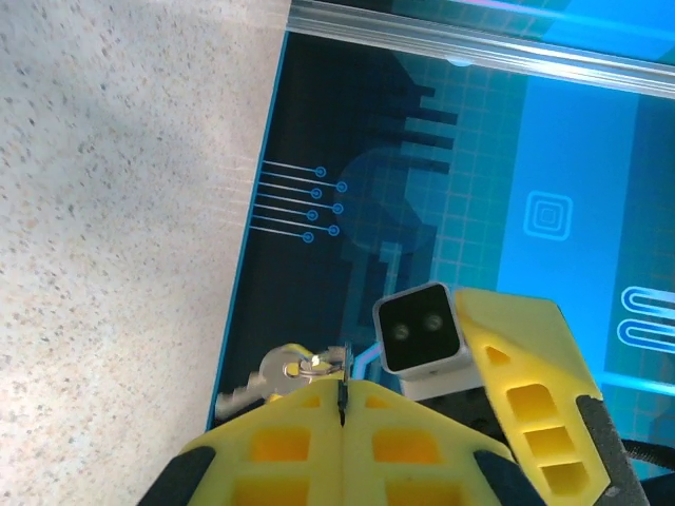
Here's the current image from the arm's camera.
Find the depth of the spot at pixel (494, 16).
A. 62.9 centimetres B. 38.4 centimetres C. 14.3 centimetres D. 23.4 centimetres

A.

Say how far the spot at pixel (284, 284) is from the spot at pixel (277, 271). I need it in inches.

0.9 inches

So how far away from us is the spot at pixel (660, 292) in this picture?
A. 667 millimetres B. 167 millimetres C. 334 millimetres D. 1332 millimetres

A.

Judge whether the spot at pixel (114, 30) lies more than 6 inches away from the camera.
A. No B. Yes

B.

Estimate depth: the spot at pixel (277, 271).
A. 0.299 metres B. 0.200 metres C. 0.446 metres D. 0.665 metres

D.

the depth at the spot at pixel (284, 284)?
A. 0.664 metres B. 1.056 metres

A.

